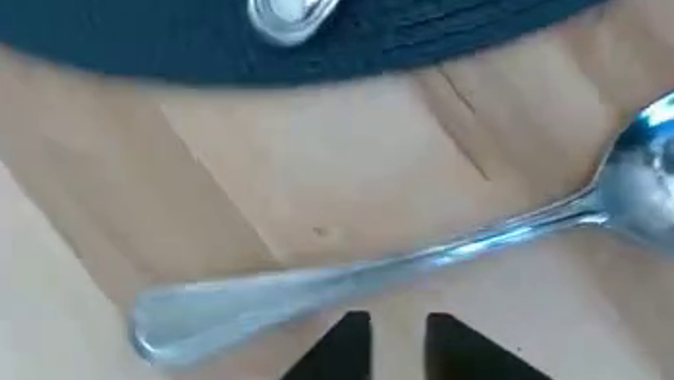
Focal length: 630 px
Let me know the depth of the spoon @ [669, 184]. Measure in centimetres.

~14.3 cm

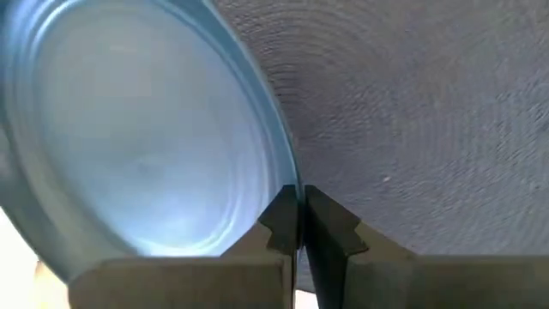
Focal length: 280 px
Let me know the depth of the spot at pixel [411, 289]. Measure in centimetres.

~3.8 cm

